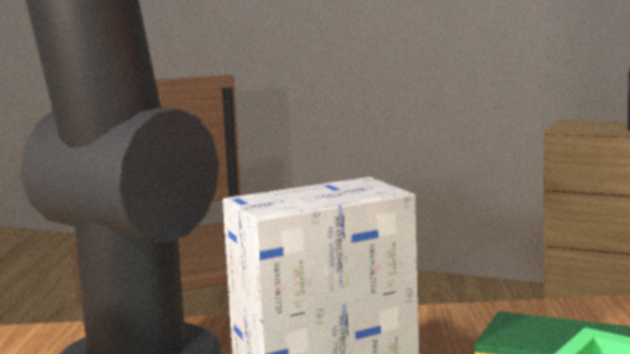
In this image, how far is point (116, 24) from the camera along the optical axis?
1.747 feet

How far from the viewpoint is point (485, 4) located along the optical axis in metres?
2.875

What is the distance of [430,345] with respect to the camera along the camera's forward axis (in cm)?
67.5

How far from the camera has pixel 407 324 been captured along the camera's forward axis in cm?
52.7

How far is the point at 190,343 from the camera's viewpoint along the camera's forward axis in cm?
62.4

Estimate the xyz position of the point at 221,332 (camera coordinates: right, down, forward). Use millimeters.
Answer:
(-78, 131, 730)

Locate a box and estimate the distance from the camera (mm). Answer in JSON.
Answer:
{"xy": [324, 316], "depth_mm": 502}

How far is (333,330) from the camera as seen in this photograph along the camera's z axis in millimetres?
506

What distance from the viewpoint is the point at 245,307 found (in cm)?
51.1

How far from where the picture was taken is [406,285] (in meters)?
0.522
